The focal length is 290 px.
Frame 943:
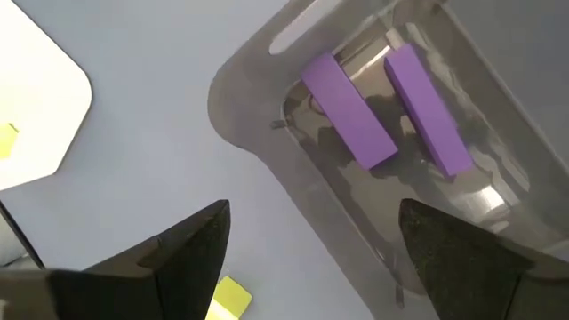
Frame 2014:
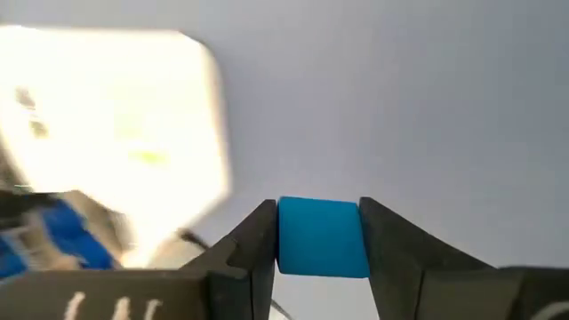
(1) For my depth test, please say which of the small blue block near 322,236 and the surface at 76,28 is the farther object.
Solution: The surface at 76,28.
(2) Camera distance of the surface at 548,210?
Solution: ~11.3 centimeters.
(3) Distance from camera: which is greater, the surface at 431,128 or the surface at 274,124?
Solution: The surface at 274,124.
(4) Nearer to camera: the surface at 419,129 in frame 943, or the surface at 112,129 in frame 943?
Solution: The surface at 419,129 in frame 943.
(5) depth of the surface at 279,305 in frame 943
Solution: ~23.9 centimeters.
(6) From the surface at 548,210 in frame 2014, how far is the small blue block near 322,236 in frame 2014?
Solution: ~9.6 centimeters.
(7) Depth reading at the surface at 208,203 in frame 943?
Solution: ~24.4 centimeters.
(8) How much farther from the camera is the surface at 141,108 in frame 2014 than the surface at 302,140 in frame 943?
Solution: 4.6 centimeters.
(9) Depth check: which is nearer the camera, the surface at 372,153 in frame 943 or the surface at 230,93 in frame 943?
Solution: The surface at 230,93 in frame 943.
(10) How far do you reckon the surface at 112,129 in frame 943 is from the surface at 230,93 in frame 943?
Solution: ~17.4 centimeters.
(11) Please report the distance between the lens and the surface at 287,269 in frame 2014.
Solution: ~8.3 centimeters.
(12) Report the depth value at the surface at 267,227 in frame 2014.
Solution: ~8.0 centimeters.
